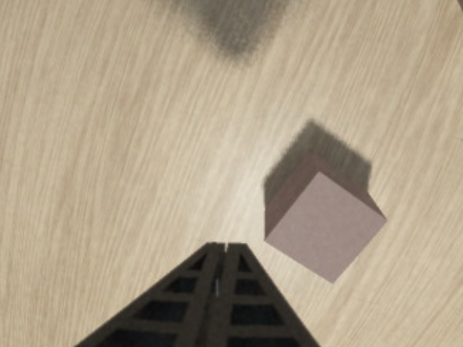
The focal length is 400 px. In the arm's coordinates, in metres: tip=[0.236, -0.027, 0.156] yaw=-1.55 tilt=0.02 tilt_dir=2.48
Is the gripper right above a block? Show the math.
Block: at (321, 218)
Spot straight below the gripper: (247, 153)
Gap right in the picture ≈ 0.039 m
Gap up in the picture ≈ -0.021 m
Picture right, in the arm's axes = (cos(yaw), sin(yaw)) = (cos(-1.55), sin(-1.55)) = (0.021, -1.000)
Picture up, in the arm's axes = (-sin(yaw), cos(yaw)) = (1.000, 0.021)
Move = gap right × picture right + gap up × picture up = 0.039 × (0.021, -1.000) + (-0.021) × (1.000, 0.021) = (-0.020, -0.039) m
Target = tip + move = (0.236, -0.027) + (-0.020, -0.039) = (0.216, -0.066) m
Distance to move = √((-0.020)² + (-0.039)²) = 0.044 m
Lined up (within 0.02 m)? 0.044 ≥ 0.02, so no
